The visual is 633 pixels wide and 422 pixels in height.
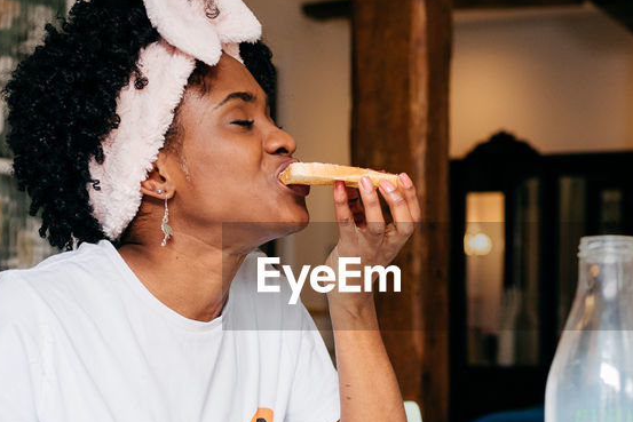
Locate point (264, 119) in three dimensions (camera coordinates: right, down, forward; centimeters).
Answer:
(-7, -12, 155)

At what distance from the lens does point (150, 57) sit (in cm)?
150

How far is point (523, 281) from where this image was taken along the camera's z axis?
6.50 meters

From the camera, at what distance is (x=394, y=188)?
142 cm

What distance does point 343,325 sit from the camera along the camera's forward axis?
4.89 ft

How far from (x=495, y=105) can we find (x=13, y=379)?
6.06 meters

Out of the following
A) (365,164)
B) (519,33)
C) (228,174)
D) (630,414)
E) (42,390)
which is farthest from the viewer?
(519,33)

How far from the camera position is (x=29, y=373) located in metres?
1.23

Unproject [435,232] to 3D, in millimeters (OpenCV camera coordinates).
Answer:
(346, 63, 3351)

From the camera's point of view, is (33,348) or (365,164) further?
(365,164)

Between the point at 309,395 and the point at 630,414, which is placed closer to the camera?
the point at 630,414

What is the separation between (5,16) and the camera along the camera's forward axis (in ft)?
8.67

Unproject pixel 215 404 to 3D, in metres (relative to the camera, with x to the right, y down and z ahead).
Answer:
(-0.12, 0.23, 1.38)

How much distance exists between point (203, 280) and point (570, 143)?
5.66m

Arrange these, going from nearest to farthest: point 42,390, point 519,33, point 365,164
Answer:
point 42,390, point 365,164, point 519,33

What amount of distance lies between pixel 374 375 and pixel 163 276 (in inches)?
11.7

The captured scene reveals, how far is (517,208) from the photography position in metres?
6.58

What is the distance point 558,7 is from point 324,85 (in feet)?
5.05

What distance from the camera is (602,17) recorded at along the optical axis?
6.88 m

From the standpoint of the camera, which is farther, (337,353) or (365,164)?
(365,164)

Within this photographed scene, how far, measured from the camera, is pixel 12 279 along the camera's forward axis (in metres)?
1.31

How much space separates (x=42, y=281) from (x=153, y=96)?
0.29 metres

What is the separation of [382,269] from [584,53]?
18.6 ft
